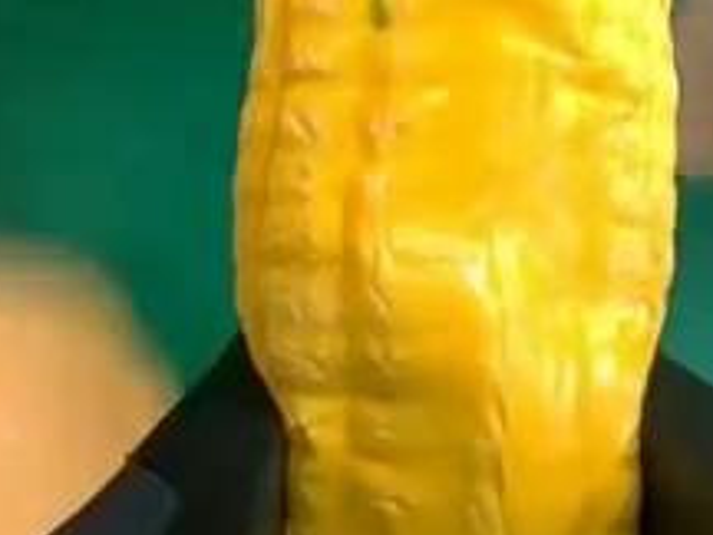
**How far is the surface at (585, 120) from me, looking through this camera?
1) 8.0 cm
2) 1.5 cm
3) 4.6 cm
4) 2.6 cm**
1)

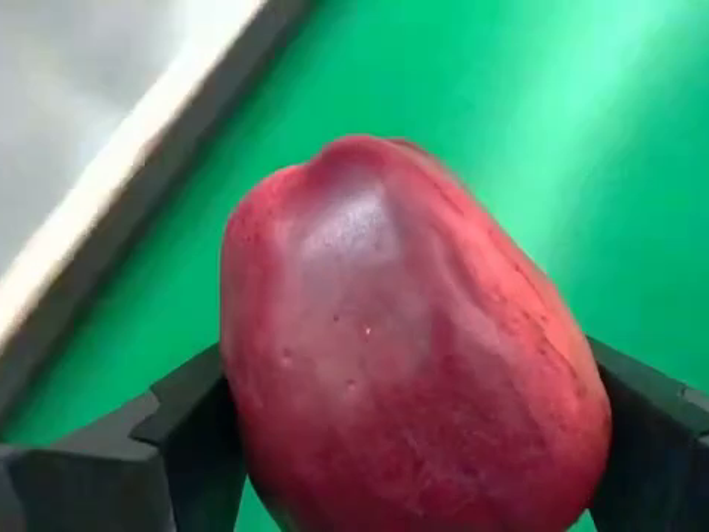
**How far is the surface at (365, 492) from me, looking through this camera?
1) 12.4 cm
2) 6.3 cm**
2)

